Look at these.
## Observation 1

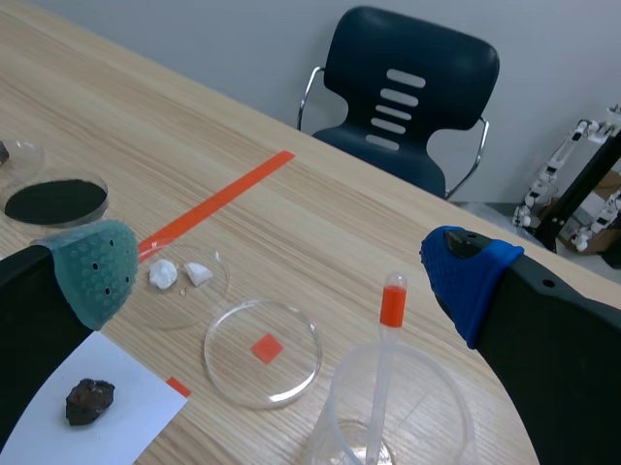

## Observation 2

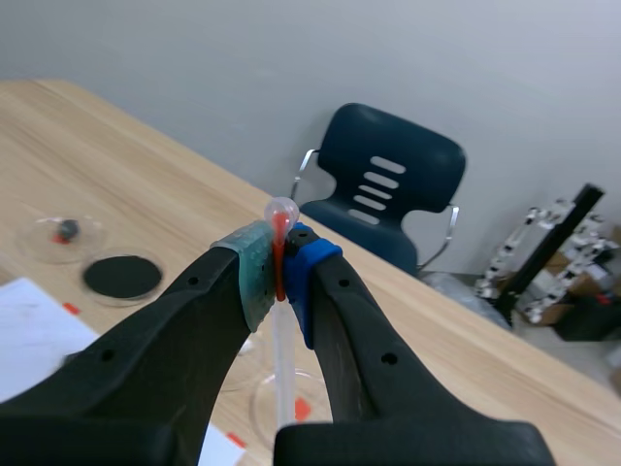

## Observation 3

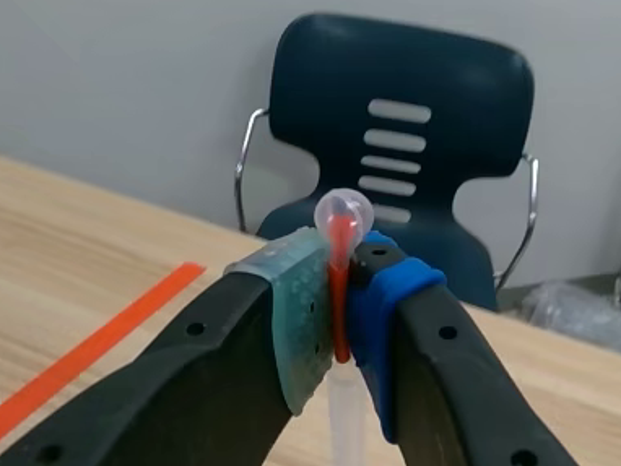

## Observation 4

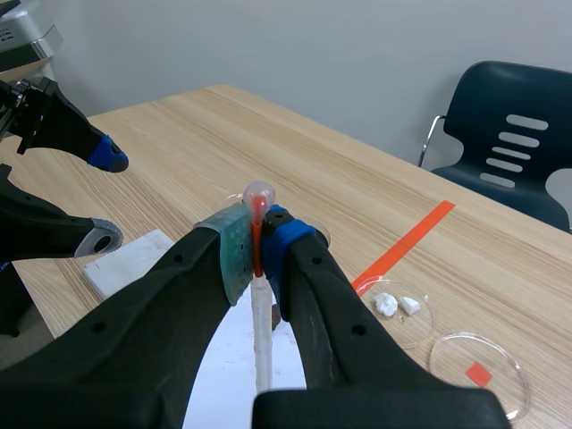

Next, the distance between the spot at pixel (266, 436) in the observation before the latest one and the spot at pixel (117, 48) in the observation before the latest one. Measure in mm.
1139 mm.
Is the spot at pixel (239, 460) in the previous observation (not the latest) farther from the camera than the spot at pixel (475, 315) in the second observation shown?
No.
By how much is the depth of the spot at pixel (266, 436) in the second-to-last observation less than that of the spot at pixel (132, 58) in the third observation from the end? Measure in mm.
971 mm.
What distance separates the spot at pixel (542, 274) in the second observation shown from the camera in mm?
1852 mm.
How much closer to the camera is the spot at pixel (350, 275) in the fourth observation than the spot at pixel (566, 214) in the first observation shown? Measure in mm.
1199 mm.
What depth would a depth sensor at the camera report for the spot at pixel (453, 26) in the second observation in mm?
1144 mm.
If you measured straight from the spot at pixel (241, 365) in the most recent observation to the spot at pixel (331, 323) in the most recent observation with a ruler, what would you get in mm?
302 mm.
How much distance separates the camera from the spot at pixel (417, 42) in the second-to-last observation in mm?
1073 mm.
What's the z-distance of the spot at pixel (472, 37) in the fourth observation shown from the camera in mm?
1039 mm.
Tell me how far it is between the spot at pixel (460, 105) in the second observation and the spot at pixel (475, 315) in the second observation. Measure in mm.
933 mm.
